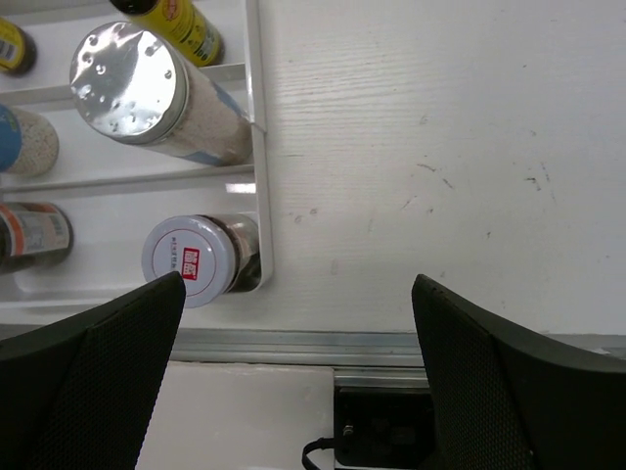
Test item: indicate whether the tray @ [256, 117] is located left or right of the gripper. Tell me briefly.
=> Left, that's it.
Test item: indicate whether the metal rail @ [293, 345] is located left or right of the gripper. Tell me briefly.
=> Left, that's it.
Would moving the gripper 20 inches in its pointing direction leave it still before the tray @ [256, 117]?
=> no
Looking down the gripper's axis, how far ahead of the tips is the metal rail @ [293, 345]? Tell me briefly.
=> Looks like 2.6 inches.
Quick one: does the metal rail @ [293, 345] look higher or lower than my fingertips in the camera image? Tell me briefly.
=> The metal rail @ [293, 345] is lower in the camera image.
